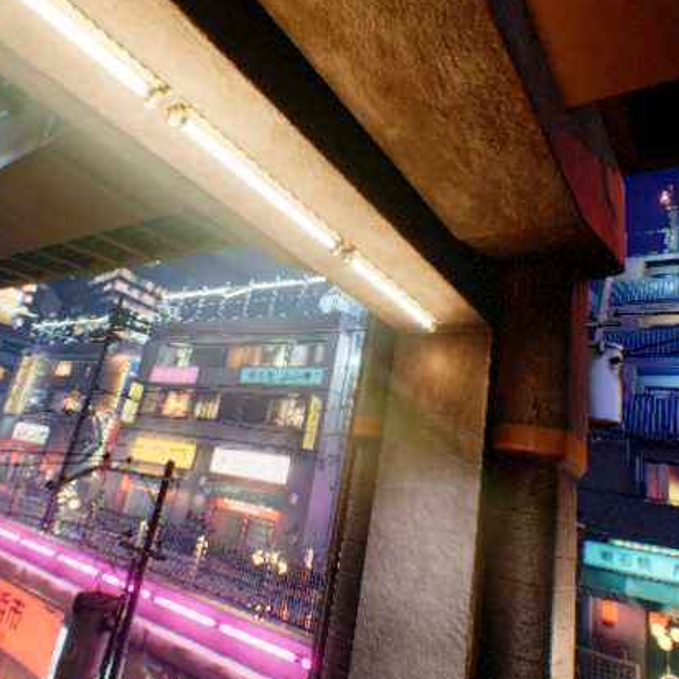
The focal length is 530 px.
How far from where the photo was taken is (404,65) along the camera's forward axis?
4045mm

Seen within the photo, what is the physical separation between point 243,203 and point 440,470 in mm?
4353

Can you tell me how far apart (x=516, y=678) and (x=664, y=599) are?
12677 millimetres

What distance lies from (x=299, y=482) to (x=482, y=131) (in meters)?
22.5

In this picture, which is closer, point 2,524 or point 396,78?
point 396,78

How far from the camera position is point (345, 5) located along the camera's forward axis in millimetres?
3619

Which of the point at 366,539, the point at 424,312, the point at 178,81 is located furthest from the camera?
the point at 366,539

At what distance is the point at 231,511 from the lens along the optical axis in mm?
27493

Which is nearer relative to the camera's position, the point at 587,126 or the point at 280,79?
the point at 280,79

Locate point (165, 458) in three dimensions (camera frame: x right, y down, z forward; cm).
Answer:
(-1025, 690, 3120)

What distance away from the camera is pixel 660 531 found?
1610cm

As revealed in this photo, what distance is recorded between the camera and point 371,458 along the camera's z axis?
8.30 meters

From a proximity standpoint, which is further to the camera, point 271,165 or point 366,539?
point 366,539

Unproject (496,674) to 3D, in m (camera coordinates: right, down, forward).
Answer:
(1.82, 3.88, 6.45)

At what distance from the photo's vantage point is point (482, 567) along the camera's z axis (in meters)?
6.86

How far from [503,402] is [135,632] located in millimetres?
10675

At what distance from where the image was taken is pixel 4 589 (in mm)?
16412

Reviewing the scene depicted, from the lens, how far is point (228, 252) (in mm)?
50820

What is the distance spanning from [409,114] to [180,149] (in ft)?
6.75

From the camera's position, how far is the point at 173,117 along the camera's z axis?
396 centimetres

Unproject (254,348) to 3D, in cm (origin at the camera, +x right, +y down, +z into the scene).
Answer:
(-501, 43, 3085)

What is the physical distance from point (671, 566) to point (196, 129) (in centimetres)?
1865

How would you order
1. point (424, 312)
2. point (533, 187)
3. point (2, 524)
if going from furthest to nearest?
point (2, 524)
point (424, 312)
point (533, 187)
